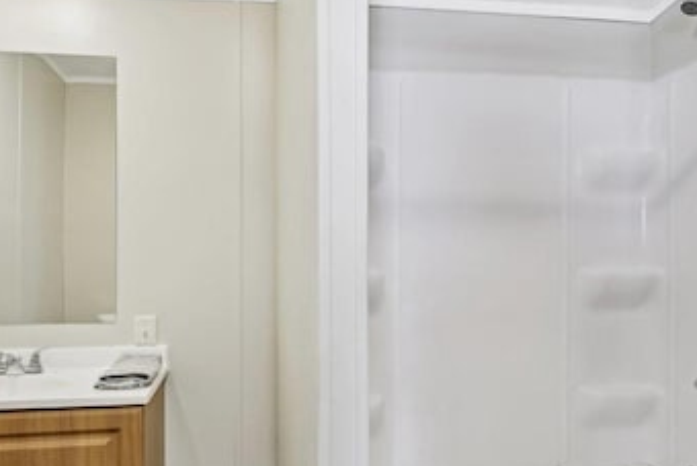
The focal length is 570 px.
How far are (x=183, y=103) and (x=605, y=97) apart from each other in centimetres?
161

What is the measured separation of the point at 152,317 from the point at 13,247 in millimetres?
580

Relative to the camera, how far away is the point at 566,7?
7.51 feet

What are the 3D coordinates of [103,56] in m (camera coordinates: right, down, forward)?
(-0.94, -0.66, 2.20)

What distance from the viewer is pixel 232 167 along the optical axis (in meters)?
2.25

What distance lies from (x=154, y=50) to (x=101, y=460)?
1520mm

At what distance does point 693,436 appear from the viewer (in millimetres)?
2031

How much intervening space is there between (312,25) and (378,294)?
1009 millimetres

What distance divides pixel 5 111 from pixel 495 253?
1.90 meters

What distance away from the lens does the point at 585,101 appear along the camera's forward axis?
7.39 feet

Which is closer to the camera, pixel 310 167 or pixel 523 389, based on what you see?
pixel 310 167

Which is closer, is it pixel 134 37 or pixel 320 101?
pixel 320 101

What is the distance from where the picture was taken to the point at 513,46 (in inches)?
87.6

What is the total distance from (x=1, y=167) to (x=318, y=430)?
1.71m

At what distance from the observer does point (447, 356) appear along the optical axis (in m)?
2.08

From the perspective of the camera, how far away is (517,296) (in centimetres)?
215

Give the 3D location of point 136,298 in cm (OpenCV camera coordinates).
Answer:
(-82, 26, 213)

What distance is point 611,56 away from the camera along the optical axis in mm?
2294

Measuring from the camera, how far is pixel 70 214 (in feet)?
6.96

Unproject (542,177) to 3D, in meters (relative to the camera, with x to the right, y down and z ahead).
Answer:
(0.72, -0.19, 2.21)
